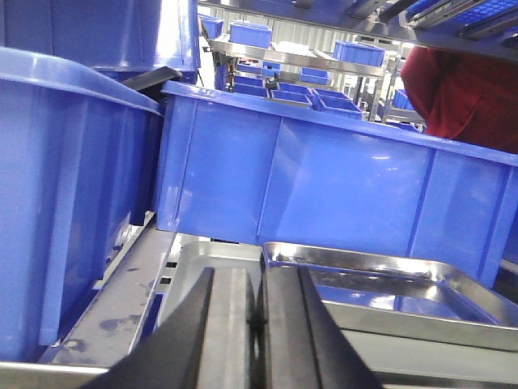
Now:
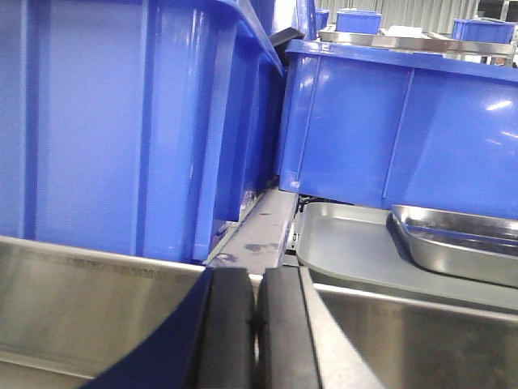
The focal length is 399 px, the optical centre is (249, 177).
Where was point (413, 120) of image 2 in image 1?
[284, 162]
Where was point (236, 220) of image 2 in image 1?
[100, 278]
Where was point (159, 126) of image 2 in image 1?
out of view
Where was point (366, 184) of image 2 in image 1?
[242, 222]
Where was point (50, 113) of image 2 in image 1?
out of view
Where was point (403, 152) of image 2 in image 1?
[275, 192]
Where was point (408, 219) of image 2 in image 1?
[279, 255]
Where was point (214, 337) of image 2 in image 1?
on the gripper
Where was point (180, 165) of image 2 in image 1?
[18, 254]
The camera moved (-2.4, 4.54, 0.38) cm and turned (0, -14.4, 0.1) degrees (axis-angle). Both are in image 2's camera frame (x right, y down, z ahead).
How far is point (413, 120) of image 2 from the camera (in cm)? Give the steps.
Match in image 1: (284, 162)
Lens distortion: small
Corrected for the turn = (284, 162) rotated by (0, 14.4, -0.1) degrees = (390, 161)
Parallax in y = 161 − 120 = 41 px
Pixels from centre = 161 − 177 = -16 px
Depth = (focal length × move down − pixels from centre × move ahead) ÷ parallax = (399 × 4.54 − (-16) × 0.38) ÷ 41 = (1811.46 − (-6.08)) ÷ 41 = 1817.54 ÷ 41 = 44.3 cm
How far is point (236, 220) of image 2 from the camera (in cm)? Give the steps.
Match in image 1: (100, 278)
Lens distortion: small
Corrected for the turn = (100, 278) rotated by (0, 14.4, -0.1) degrees = (207, 272)
Parallax in y = 272 − 220 = 52 px
Pixels from centre = 272 − 177 = 95 px
Depth = (focal length × move down − pixels from centre × move ahead) ÷ parallax = (399 × 4.54 − 95 × 0.38) ÷ 52 = (1811.46 − 36.1) ÷ 52 = 1775.36 ÷ 52 = 34.1 cm
